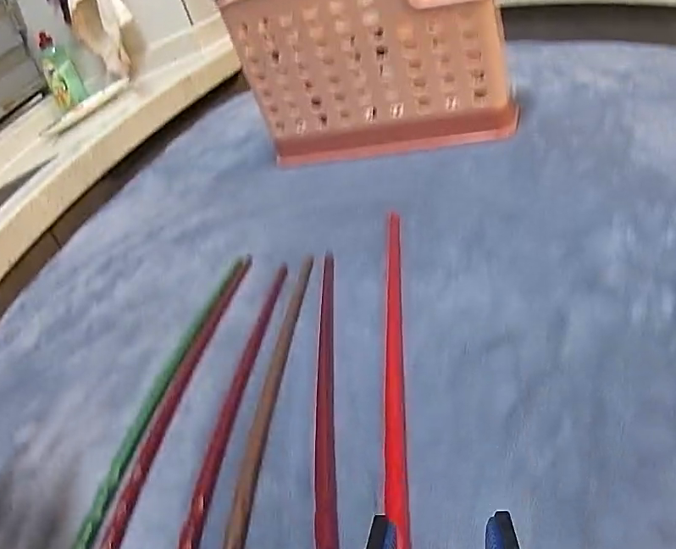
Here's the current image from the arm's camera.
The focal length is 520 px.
Operator: How far off is point (320, 191) from whoever took this picture, in cm?
Robot: 35.6 cm.
Operator: What is the depth value of the basket near (376, 62), in cm?
Robot: 33.4 cm.
Operator: Say how much deeper point (478, 250) sits than the bright red chopstick near (395, 427). Use cm.
Robot: 6.7 cm.
Operator: is point (451, 72) closer than 57 cm to the camera
Return a boolean.
Robot: True
Operator: What's the distance from my viewpoint to point (568, 158), in cm?
Robot: 30.1 cm.
Operator: Is point (314, 198) nearer to the camera than point (562, 158), or the other way round?
Robot: Point (562, 158).
Operator: For this image, determine the depth of point (82, 360). Use cm.
Robot: 30.3 cm.
